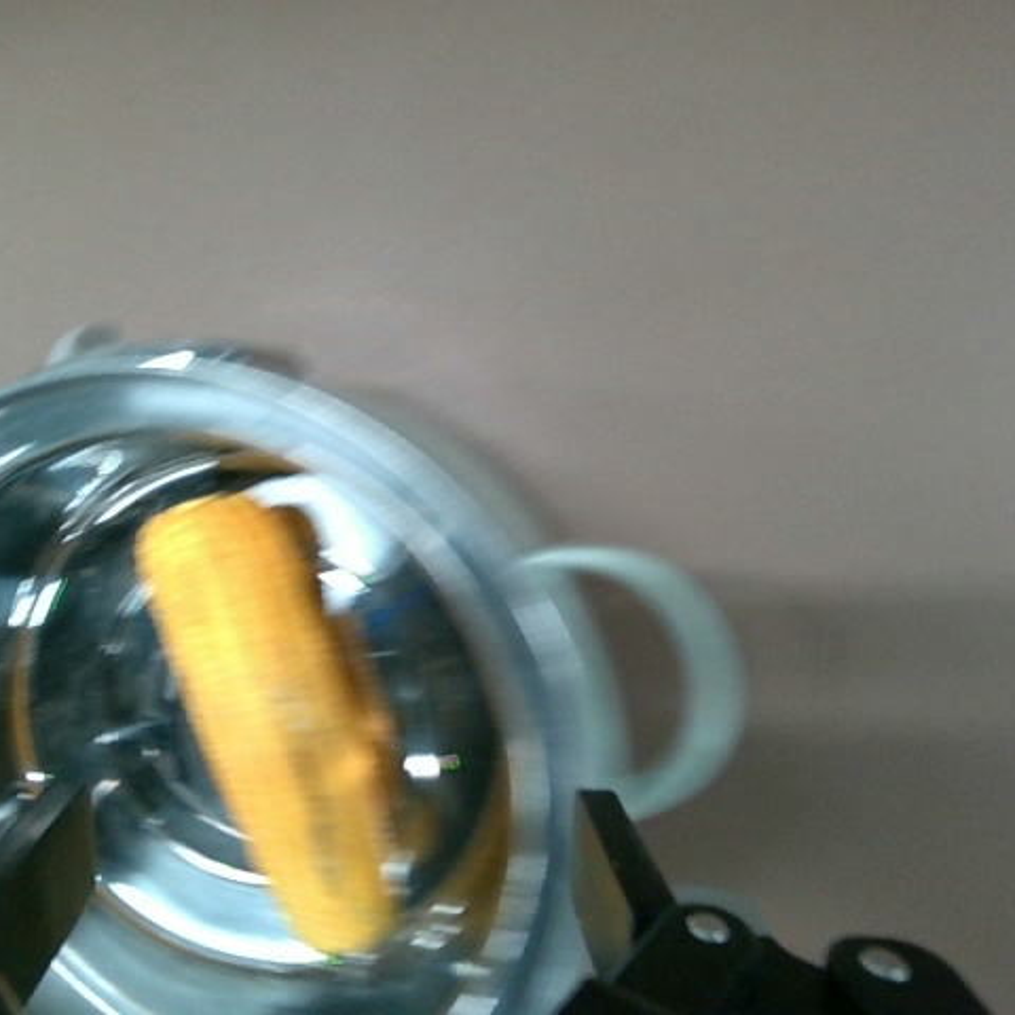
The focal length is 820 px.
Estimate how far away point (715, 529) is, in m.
0.315
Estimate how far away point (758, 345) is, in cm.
31.0
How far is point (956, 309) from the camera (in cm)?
29.5
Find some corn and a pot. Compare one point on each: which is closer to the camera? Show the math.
Corn: pixel (273, 709), depth ~ 24.3 cm
Pot: pixel (536, 654), depth ~ 19.6 cm
Comparison: 19.6 < 24.3
Closer to the camera: pot
